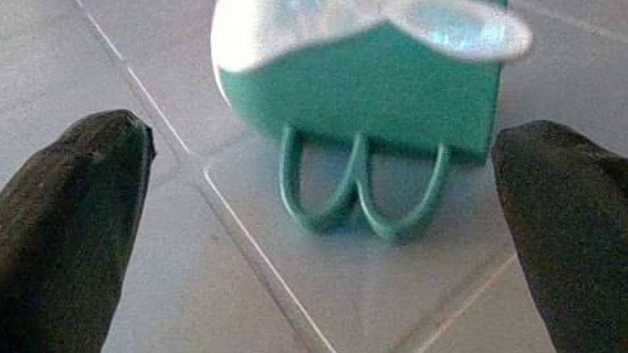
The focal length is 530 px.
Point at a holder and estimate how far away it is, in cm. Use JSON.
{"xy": [366, 67], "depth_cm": 16.9}
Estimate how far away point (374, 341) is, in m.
0.14
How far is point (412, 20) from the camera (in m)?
0.16
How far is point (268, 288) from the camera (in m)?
0.16
